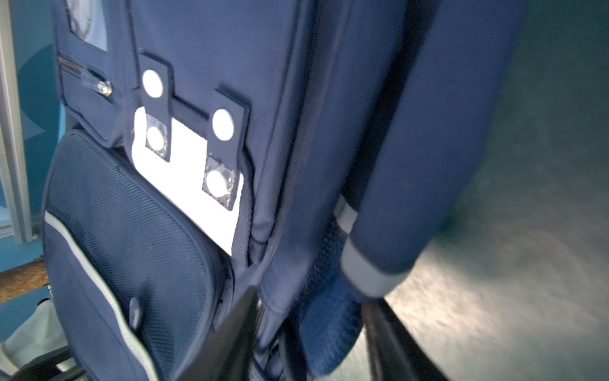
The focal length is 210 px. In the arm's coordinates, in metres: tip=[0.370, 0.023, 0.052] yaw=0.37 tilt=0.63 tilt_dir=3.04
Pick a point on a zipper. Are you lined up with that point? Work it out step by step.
Zipper: at (92, 81)
Spot straight below the gripper: (308, 301)
Error right in the image ≈ -0.194 m
Error up in the image ≈ 0.109 m
Image right, in the arm's axes = (cos(yaw), sin(yaw)) = (cos(0.37), sin(0.37)) = (0.932, 0.362)
Image up, in the arm's axes = (-sin(yaw), cos(yaw)) = (-0.362, 0.932)
Move = error right × image right + error up × image up = -0.194 × (0.932, 0.362) + 0.109 × (-0.362, 0.932) = (-0.220, 0.031) m
New position = tip + move = (0.370, 0.023) + (-0.220, 0.031) = (0.150, 0.054) m
Length of the move = √((-0.220)² + 0.031²) = 0.222 m
Lined up (within 0.02 m)? 0.222 ≥ 0.02, so no
